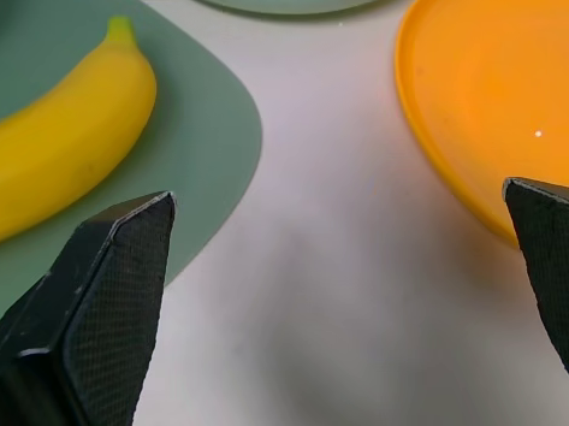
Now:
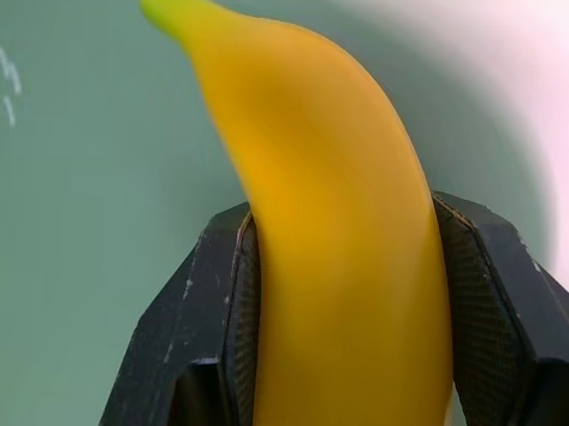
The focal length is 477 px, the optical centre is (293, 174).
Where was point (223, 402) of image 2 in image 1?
on the gripper
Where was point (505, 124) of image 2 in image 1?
[262, 110]
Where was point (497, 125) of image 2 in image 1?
[255, 110]
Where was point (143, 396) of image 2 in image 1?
on the gripper
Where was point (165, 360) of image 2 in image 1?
on the gripper
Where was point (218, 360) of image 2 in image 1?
on the gripper
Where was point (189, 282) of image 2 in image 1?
on the gripper
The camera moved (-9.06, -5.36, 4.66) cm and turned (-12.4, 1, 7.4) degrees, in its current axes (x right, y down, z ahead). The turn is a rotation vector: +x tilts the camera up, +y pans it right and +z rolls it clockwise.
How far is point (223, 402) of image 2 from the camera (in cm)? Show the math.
Match in image 1: it moves with the camera, so can't triangulate
Estimated depth ~ 6.0 cm
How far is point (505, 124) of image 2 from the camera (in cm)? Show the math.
Match in image 1: (262, 110)
Lens distortion: small
Corrected for the turn = (262, 110) rotated by (12.4, -1, -7.4) degrees = (236, 6)
Disparity in x = 236 - 505 = -269 px
Pixels from centre = 236 - 293 = -57 px
Depth = (focal length * move right - pixels from centre * move ahead) / disparity = (477 * (-9.06) - (-57) * 4.66) / (-269) = (-4321.62 - (-265.62)) / (-269) = -4056 / (-269) = 15.1 cm
